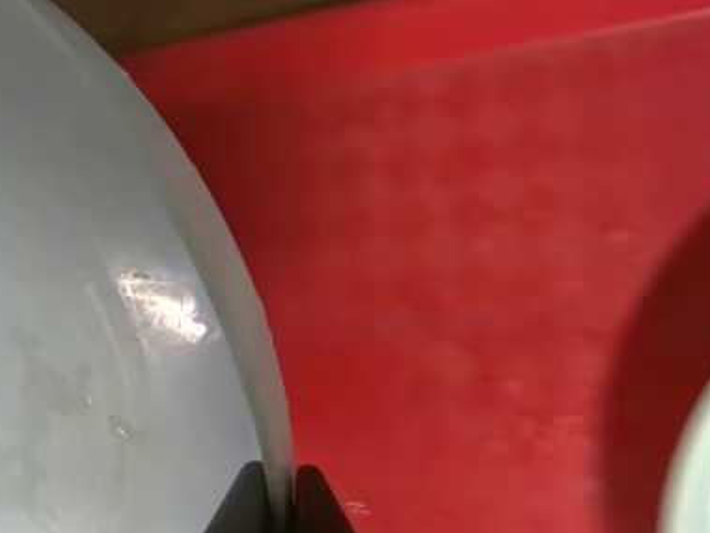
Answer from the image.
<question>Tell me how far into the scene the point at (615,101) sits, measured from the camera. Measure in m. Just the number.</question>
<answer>0.173</answer>
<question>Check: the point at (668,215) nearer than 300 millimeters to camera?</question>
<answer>Yes.</answer>
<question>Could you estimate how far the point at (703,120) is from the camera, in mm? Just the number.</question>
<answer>168</answer>
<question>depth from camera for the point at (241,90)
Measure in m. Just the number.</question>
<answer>0.201</answer>
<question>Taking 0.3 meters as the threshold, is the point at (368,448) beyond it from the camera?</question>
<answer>No.</answer>
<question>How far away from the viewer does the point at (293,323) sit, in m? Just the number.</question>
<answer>0.197</answer>
